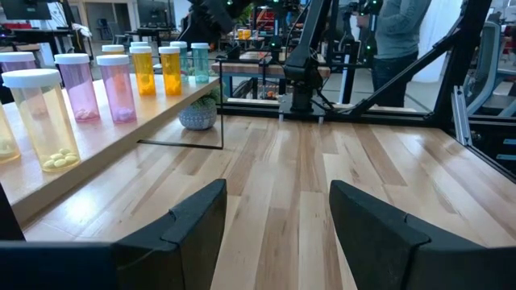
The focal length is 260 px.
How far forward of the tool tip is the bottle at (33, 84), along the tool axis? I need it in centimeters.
Looks like 6 cm.

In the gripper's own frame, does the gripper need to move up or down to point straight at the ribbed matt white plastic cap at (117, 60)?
Move the gripper up.

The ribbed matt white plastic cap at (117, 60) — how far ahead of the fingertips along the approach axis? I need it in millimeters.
Approx. 153 mm.

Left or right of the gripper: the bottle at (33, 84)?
Left, I think.

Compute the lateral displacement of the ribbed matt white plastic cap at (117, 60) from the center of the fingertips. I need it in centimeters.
14 cm to the left.

